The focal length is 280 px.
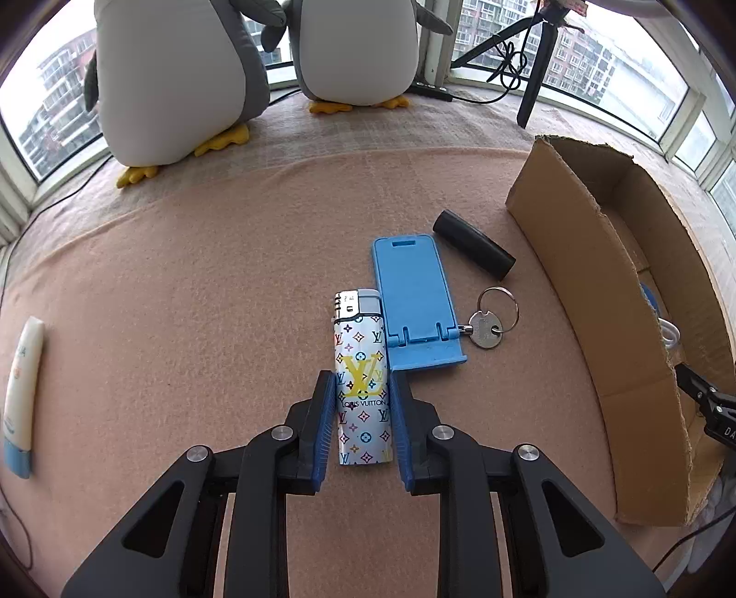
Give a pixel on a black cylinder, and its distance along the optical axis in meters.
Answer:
(474, 251), 0.149 meters

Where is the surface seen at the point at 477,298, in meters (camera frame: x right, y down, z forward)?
(0.062, -0.004, 0.147)

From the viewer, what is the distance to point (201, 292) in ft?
0.468

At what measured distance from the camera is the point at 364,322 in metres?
0.124

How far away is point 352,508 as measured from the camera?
0.334 ft

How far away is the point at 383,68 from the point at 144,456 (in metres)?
0.337

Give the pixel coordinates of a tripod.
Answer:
(534, 69)

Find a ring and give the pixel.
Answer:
[490, 324]

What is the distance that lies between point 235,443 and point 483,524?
0.111 m

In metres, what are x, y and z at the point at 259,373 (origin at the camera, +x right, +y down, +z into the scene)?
(-0.050, 0.032, 0.126)

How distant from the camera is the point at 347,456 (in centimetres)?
10.5

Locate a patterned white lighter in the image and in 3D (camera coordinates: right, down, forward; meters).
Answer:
[361,368], at (-0.001, 0.026, 0.116)

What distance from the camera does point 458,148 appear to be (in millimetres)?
202

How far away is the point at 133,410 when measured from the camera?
0.111 meters

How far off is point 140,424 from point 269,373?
0.085 m

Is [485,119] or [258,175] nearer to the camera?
[258,175]

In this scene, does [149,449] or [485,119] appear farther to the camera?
[485,119]

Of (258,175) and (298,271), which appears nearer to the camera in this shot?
(298,271)

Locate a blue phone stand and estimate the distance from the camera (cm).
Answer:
(414, 299), 13.6 cm

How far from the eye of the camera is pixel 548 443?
0.114 m

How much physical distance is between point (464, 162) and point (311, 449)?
0.224m

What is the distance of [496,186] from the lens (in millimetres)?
188

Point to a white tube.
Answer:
[21, 391]
